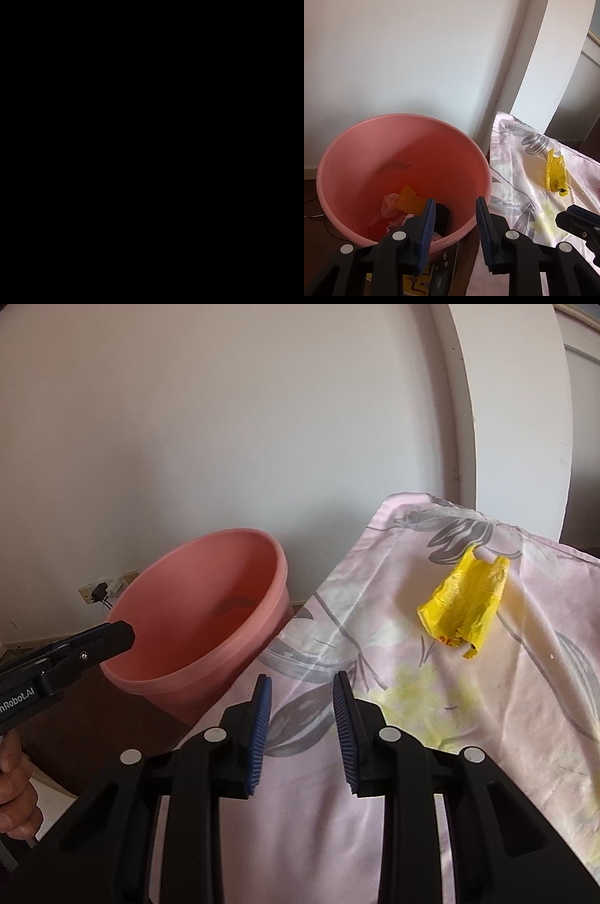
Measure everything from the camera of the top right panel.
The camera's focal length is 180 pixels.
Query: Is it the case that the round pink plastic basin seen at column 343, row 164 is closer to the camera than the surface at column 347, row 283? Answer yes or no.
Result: No
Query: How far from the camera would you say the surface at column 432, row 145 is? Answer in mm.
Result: Around 314 millimetres
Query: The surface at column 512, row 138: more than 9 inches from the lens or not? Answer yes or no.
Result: Yes
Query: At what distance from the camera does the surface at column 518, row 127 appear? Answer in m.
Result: Around 0.388 metres
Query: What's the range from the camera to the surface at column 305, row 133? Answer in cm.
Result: Around 54.8 centimetres
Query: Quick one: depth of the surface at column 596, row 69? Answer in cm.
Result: Around 89.8 centimetres
